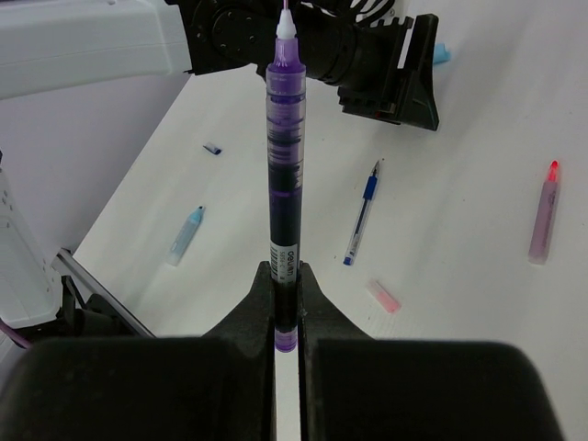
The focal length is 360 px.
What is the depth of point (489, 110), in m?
0.404
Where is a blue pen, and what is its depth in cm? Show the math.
Pixel: (182, 241)
Endpoints: (169, 264), (201, 206)
Apparent size = √((201 - 169)² + (264 - 206)²) = 66 px
Actual size ≈ 10.3 cm
Depth = focal length × actual size / apparent size = 360 × 10.3 / 66 = 56.2 cm
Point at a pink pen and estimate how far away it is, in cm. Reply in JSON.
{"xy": [546, 211], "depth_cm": 32.6}
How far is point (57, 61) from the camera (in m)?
0.245
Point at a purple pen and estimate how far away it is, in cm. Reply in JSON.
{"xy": [287, 73], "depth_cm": 8.0}
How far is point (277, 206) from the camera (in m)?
0.102
